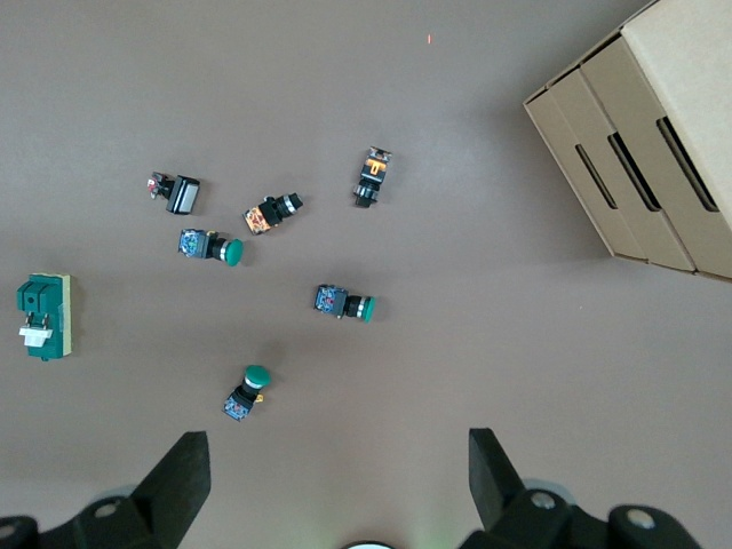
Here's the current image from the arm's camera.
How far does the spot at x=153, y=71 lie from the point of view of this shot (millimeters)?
589 mm or so.
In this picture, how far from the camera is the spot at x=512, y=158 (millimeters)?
I'd estimate 587 mm.
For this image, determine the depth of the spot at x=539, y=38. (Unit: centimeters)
Close to 56.2 cm.
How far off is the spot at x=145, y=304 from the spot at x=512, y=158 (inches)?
Approximately 21.9 in.
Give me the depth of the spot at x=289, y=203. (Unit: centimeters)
It's roughly 58.7 cm from the lens.
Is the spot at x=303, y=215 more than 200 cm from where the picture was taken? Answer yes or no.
no
